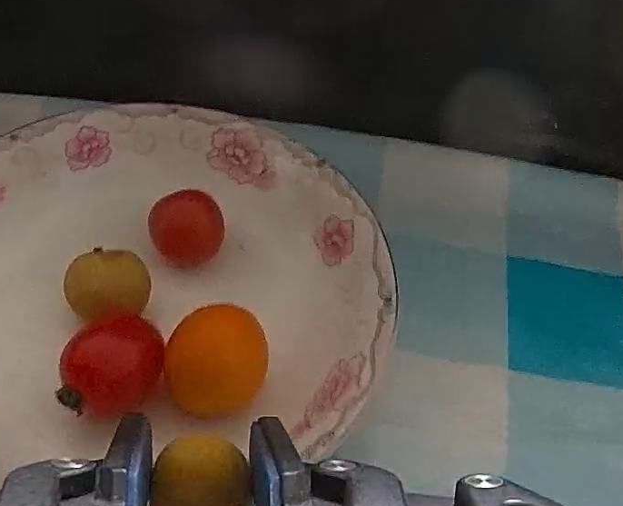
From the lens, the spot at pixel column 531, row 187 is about 294 millimeters away.
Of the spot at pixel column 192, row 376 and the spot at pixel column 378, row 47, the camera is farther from the spot at pixel column 378, row 47.
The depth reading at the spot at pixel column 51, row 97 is 314 millimeters.
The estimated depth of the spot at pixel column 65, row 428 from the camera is 197 millimeters.
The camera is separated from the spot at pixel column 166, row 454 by 127 millimeters.
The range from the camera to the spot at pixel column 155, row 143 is 270 millimeters.
